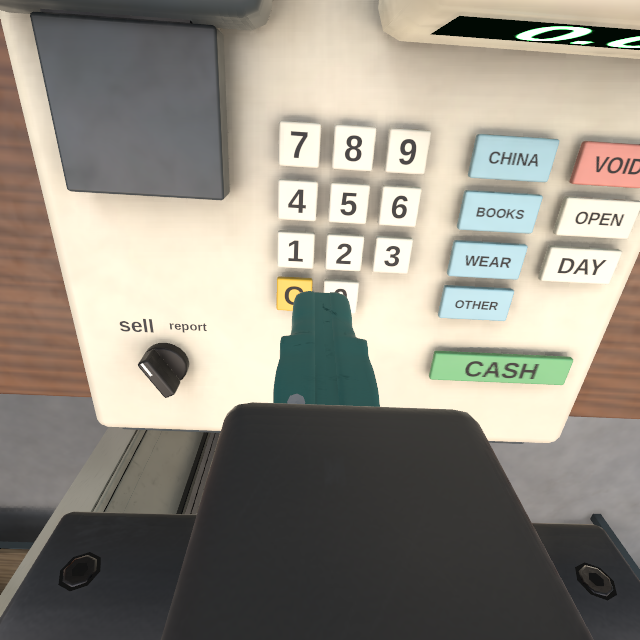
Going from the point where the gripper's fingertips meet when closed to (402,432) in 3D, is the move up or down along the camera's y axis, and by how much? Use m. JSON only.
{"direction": "down", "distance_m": 0.017}

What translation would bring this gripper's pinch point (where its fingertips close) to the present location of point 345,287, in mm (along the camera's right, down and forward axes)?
(16, -17, 95)

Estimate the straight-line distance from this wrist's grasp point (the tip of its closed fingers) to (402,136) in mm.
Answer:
119

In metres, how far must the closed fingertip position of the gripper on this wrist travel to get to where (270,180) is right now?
0.110

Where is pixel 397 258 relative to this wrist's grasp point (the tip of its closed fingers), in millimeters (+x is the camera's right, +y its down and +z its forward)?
(48, -34, 86)

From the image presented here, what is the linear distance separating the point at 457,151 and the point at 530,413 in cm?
21.0

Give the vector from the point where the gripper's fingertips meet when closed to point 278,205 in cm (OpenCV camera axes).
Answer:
(-2.4, -6.3, 7.1)

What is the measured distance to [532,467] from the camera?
1.814m

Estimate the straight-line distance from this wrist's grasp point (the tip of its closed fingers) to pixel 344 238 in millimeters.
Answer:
93

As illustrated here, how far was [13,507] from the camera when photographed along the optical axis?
1890 millimetres

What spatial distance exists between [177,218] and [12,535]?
8.138ft

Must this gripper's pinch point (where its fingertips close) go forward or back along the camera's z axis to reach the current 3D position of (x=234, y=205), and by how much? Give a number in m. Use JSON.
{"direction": "forward", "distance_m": 0.078}

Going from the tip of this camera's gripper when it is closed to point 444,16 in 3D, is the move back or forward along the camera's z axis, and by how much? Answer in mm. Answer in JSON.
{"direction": "back", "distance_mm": 24}

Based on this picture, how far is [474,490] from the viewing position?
0.040m

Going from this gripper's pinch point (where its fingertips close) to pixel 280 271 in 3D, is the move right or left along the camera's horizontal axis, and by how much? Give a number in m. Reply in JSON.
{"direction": "left", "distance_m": 0.026}

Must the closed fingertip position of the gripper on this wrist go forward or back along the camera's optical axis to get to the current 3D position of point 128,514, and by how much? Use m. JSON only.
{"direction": "back", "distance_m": 0.109}

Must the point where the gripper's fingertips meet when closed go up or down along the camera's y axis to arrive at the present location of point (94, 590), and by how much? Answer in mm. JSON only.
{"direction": "down", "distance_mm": 37}

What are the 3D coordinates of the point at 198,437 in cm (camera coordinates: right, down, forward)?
(-27.3, 26.4, 92.5)

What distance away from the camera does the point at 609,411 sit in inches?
20.33

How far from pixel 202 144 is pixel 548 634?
229 mm
